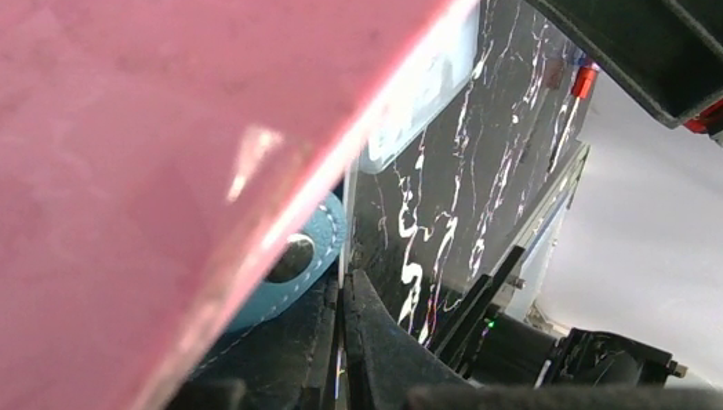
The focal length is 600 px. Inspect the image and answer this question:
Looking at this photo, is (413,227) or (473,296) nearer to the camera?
(413,227)

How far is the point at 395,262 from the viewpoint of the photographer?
0.904ft

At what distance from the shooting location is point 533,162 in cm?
46.9

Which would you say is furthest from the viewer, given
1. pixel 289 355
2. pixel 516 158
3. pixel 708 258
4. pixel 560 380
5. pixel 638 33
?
pixel 708 258

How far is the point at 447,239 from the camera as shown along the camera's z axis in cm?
34.0

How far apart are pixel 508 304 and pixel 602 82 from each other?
250 millimetres

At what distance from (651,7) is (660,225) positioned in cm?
58.0

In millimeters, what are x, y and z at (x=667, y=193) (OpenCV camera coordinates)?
(334, -12, 656)

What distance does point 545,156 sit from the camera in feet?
1.647

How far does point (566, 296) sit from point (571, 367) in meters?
0.375

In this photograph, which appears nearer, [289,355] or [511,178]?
[289,355]

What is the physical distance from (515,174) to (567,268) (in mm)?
406

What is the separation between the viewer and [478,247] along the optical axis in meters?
0.415

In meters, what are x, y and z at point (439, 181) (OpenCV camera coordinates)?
(0.037, -0.011, 0.287)

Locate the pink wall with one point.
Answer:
(50, 145)

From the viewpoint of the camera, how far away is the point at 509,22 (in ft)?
0.948

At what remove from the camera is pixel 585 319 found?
0.812 metres

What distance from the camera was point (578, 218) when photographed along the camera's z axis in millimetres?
734
